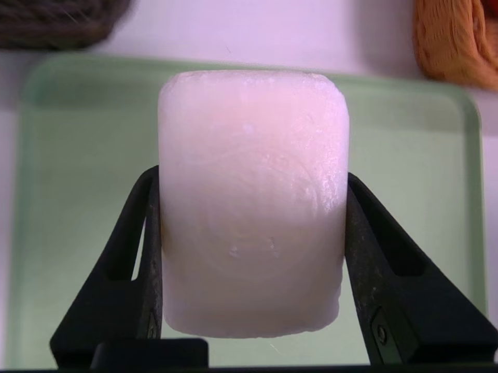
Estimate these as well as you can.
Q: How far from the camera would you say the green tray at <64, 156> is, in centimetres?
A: 25.7
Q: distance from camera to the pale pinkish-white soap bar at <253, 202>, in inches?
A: 4.3
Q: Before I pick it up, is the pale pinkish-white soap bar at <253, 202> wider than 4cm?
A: Yes.
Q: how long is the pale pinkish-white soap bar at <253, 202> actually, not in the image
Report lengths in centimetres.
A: 9.1
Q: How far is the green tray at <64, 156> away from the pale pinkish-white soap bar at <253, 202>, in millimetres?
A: 201
